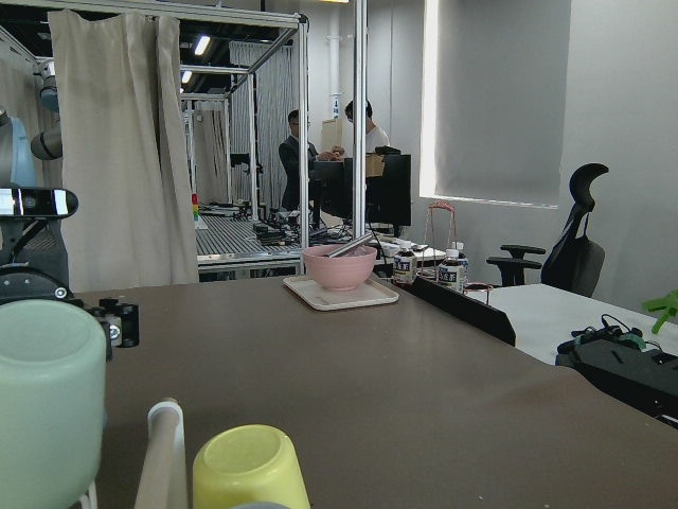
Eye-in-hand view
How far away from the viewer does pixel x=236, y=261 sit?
About 1.932 meters
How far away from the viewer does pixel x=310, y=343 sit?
About 0.901 meters
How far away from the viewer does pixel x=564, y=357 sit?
About 0.806 meters
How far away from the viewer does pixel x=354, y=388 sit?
About 0.713 meters
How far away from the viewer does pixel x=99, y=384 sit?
About 0.268 meters
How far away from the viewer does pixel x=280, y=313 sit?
About 1.082 meters
